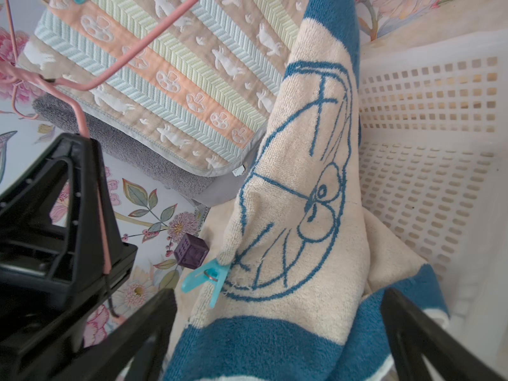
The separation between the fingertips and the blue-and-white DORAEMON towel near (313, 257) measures 0.130 m.
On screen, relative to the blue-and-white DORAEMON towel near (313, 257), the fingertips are lower.
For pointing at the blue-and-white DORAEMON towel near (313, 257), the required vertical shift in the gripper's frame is down.
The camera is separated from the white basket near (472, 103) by 0.217 m.
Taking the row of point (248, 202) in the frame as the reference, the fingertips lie below it.
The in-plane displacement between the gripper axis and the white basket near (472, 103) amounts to 0.197 m to the right and 0.058 m up.
